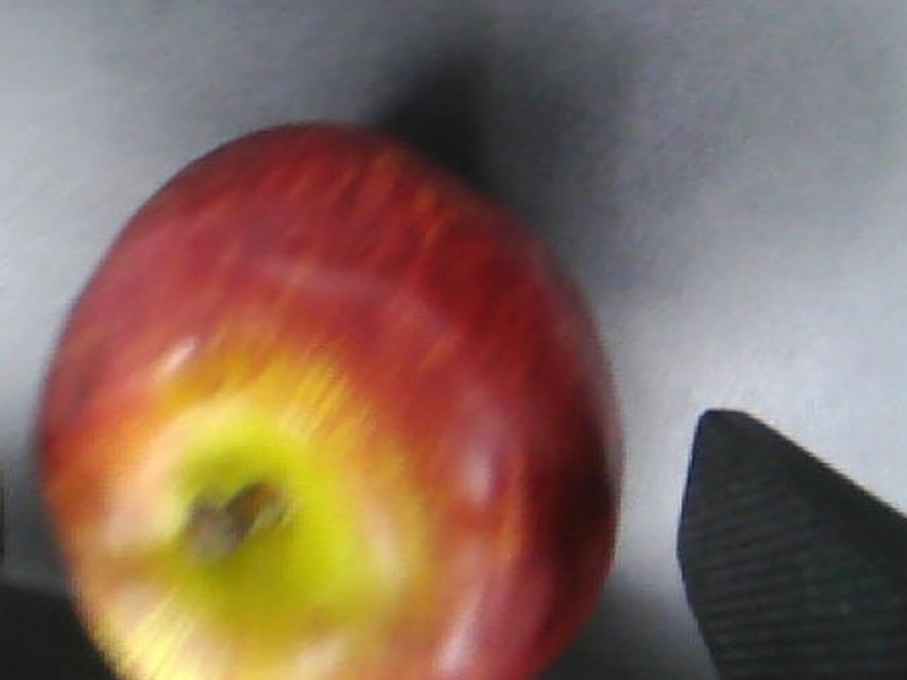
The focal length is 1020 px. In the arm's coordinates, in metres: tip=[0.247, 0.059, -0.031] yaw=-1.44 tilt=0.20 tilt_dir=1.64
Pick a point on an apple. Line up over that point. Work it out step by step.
Apple: at (322, 429)
Spot straight below the gripper: (350, 494)
Offset right in the picture ≈ -0.001 m
Offset up in the picture ≈ 0.015 m
Picture right, in the arm's axes = (cos(yaw), sin(yaw)) = (cos(-1.44), sin(-1.44)) = (0.130, -0.991)
Picture up, in the arm's axes = (-sin(yaw), cos(yaw)) = (0.991, 0.130)
Move = offset right * picture right + offset up * picture up = -0.001 * (0.130, -0.991) + 0.015 * (0.991, 0.130) = (0.015, 0.003) m
New position = tip + move = (0.247, 0.059) + (0.015, 0.003) = (0.262, 0.062) m
Length of the move = sqrt(0.015^2 + 0.003^2) = 0.015 m
Lined up before moving (within 0.02 m)? 0.015 < 0.02, so yes
